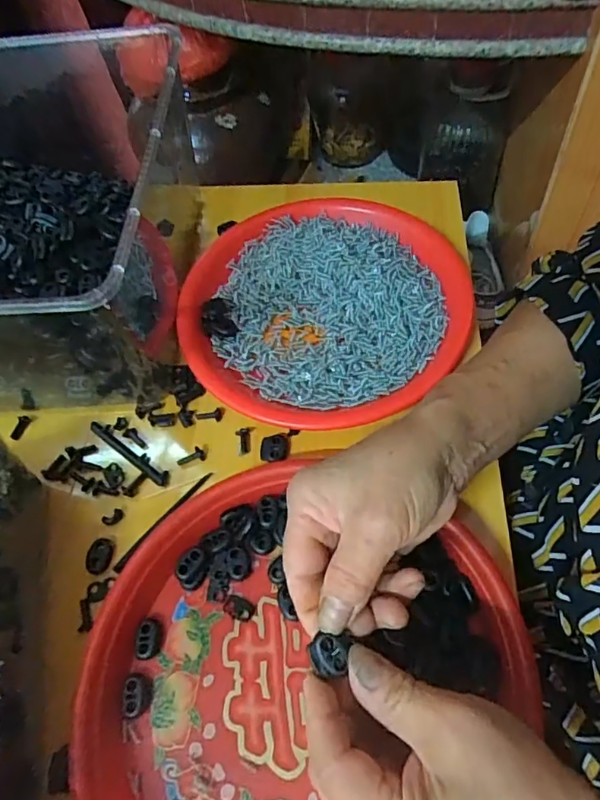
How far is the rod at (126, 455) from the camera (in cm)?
37.2
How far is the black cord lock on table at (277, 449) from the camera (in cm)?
37.2
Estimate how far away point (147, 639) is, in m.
0.305
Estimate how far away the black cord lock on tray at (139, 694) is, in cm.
29.4
